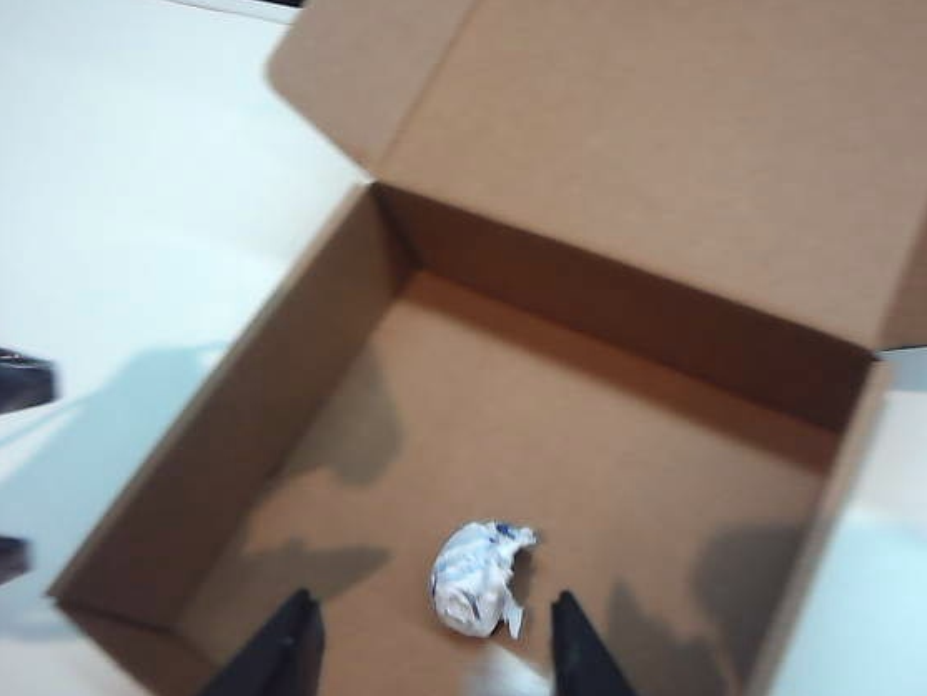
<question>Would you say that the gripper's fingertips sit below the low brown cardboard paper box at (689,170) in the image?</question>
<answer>yes</answer>
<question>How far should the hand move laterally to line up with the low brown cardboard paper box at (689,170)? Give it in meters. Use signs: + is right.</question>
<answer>0.067</answer>
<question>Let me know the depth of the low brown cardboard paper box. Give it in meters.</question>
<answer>0.264</answer>
